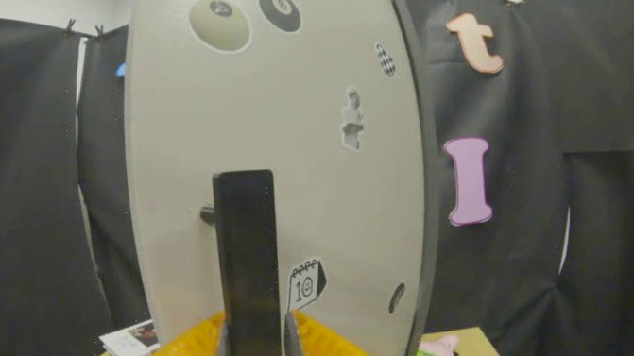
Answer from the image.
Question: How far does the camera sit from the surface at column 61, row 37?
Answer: approx. 83 centimetres

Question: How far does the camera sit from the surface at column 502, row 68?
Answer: approx. 90 centimetres

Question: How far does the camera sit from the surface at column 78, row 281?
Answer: approx. 90 centimetres

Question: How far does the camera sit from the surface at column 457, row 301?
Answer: approx. 97 centimetres

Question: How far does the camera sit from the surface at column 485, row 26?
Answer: approx. 90 centimetres

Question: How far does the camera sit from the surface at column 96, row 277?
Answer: approx. 97 centimetres

